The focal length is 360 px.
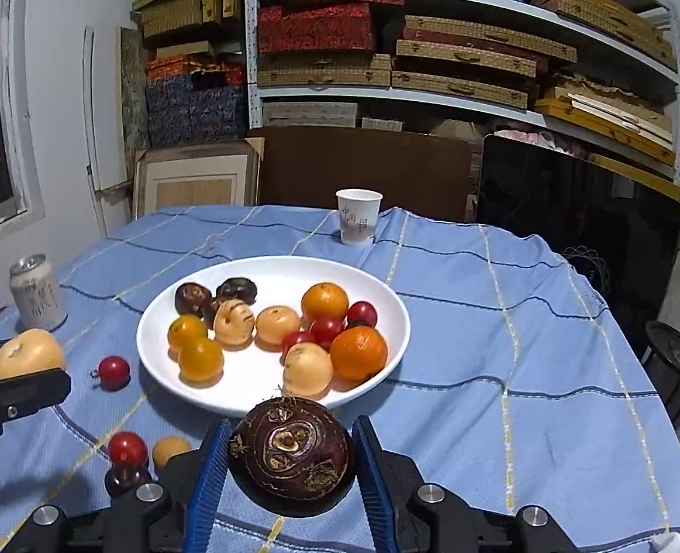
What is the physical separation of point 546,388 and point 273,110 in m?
1.44

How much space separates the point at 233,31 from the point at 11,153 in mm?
1163

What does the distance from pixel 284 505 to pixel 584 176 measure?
1.45 m

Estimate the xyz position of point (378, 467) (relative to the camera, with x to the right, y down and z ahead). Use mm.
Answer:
(11, 48, 83)

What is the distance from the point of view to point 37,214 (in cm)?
106.7

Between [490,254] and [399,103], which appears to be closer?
[490,254]

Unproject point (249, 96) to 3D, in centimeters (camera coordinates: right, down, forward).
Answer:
(-35.2, -77.9, 136.3)

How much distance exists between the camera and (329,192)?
141.2 cm

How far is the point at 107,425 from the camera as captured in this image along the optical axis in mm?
229

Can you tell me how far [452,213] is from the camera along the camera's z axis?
134.7 centimetres

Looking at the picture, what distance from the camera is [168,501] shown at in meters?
0.06

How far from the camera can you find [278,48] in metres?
1.16

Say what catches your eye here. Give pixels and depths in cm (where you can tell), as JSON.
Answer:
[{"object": "pale fruit", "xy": [28, 351], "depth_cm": 12.3}, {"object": "dark maroon rough-skinned fruit", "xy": [290, 456], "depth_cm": 9.6}, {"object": "cherry tomato", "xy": [113, 371], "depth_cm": 26.2}, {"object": "small orange fruit", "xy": [171, 450]}]

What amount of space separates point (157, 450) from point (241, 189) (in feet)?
4.38

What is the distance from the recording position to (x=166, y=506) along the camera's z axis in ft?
0.20

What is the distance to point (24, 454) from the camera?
0.586 ft

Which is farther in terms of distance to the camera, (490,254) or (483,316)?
(490,254)

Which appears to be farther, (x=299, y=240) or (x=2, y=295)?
(x=2, y=295)
